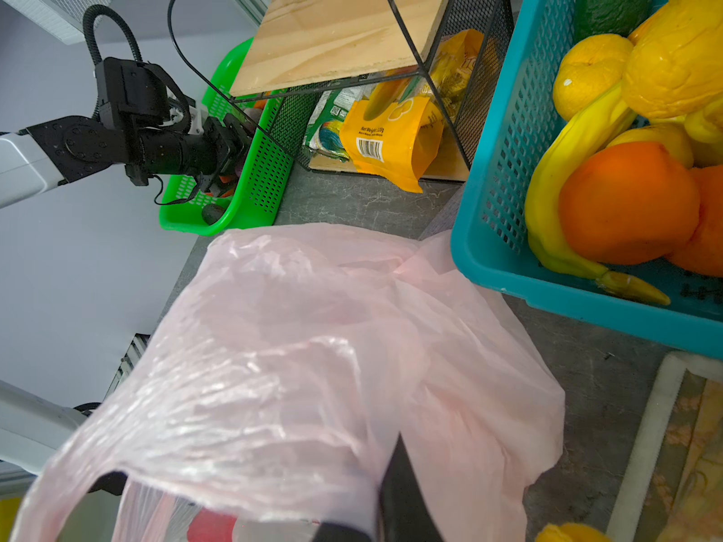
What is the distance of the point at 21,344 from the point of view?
580 millimetres

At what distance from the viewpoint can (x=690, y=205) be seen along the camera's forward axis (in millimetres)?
167

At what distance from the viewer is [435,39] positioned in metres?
0.220

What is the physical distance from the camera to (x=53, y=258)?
57.4 cm

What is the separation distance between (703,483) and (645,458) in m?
0.099

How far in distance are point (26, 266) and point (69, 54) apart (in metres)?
0.342

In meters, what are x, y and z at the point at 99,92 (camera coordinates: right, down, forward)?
(-0.315, -0.202, 0.376)

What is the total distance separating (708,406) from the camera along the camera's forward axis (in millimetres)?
189

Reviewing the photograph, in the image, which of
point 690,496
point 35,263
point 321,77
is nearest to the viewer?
point 690,496

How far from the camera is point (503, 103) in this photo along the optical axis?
0.774ft

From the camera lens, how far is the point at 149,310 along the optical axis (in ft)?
2.320

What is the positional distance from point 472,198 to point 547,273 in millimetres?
112

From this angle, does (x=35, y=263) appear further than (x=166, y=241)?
No

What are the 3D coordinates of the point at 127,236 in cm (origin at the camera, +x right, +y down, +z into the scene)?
(-47.3, -6.6, 63.8)

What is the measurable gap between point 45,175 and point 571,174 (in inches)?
20.27

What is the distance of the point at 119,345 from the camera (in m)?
0.688

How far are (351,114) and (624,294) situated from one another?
0.330 metres

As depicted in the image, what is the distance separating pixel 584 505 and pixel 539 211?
0.213m

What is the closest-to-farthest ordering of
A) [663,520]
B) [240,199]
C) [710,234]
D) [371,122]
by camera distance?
[710,234] < [663,520] < [371,122] < [240,199]

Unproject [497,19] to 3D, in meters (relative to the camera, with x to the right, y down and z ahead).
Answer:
(0.138, -0.239, 0.294)

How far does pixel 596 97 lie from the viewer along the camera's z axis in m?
0.232

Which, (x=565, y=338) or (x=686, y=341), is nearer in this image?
(x=686, y=341)

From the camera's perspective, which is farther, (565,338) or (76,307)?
(76,307)
